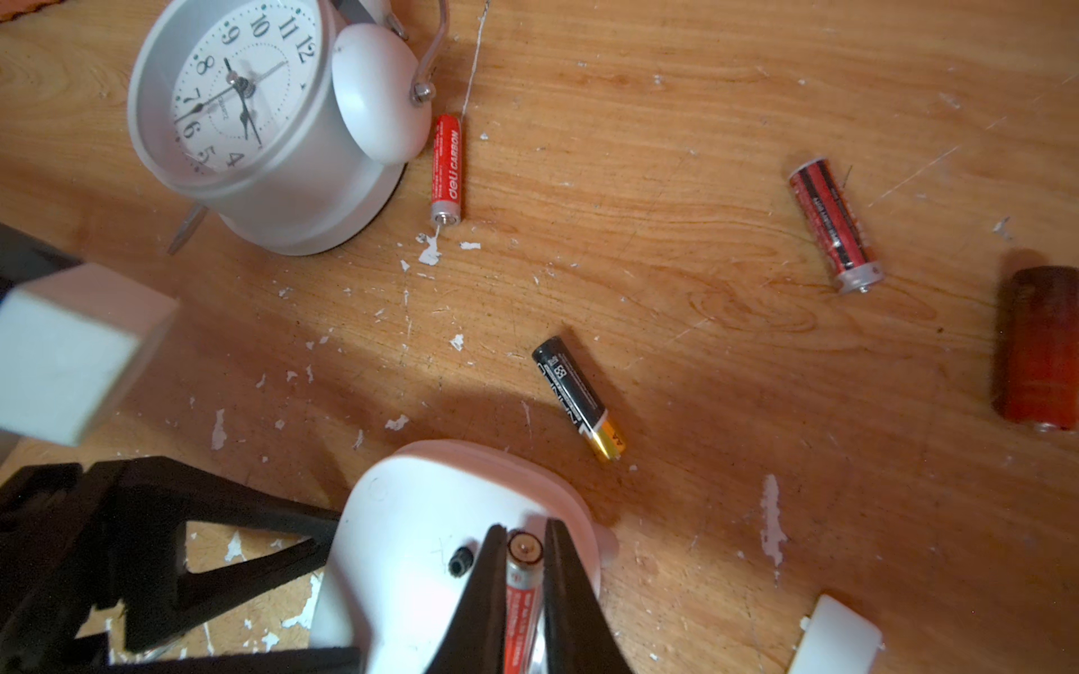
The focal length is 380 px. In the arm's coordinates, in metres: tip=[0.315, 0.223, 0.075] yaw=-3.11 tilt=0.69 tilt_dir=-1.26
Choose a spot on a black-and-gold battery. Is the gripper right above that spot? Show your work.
Black-and-gold battery: at (571, 387)
Spot straight below the gripper: (530, 544)
Gap right in the image ≈ 0.005 m
Gap up in the image ≈ 0.039 m
Image right, in the arm's axes = (cos(yaw), sin(yaw)) = (cos(-3.11), sin(-3.11)) = (-1.000, -0.032)
Image up, in the arm's axes = (-sin(yaw), cos(yaw)) = (0.032, -1.000)
Move = gap right · image right + gap up · image up = 0.005 · (-1.000, -0.032) + 0.039 · (0.032, -1.000) = (-0.004, -0.039) m
New position = tip + move = (0.315, 0.223) + (-0.004, -0.039) = (0.311, 0.184) m
Length of the move = √((-0.004)² + (-0.039)²) = 0.039 m
Lined up (within 0.02 m)? 0.039 ≥ 0.02, so no
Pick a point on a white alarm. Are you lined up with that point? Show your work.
White alarm: at (279, 104)
Spot straight below the gripper: (530, 544)
Gap right in the image ≈ -0.114 m
Gap up in the image ≈ 0.149 m
Image right, in the arm's axes = (cos(yaw), sin(yaw)) = (cos(-3.11), sin(-3.11)) = (-1.000, -0.032)
Image up, in the arm's axes = (-sin(yaw), cos(yaw)) = (0.032, -1.000)
Move = gap right · image right + gap up · image up = -0.114 · (-1.000, -0.032) + 0.149 · (0.032, -1.000) = (0.119, -0.145) m
New position = tip + move = (0.315, 0.223) + (0.119, -0.145) = (0.434, 0.078) m
Length of the move = √(0.119² + (-0.145)²) = 0.188 m
Lined up (within 0.02 m)? 0.188 ≥ 0.02, so no
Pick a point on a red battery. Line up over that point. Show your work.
Red battery: at (833, 223)
Spot straight below the gripper: (530, 544)
Gap right in the image ≈ 0.100 m
Gap up in the image ≈ 0.094 m
Image right, in the arm's axes = (cos(yaw), sin(yaw)) = (cos(-3.11), sin(-3.11)) = (-1.000, -0.032)
Image up, in the arm's axes = (-sin(yaw), cos(yaw)) = (0.032, -1.000)
Move = gap right · image right + gap up · image up = 0.100 · (-1.000, -0.032) + 0.094 · (0.032, -1.000) = (-0.097, -0.097) m
New position = tip + move = (0.315, 0.223) + (-0.097, -0.097) = (0.218, 0.126) m
Length of the move = √((-0.097)² + (-0.097)²) = 0.137 m
Lined up before moving (within 0.02 m)? 0.137 ≥ 0.02, so no
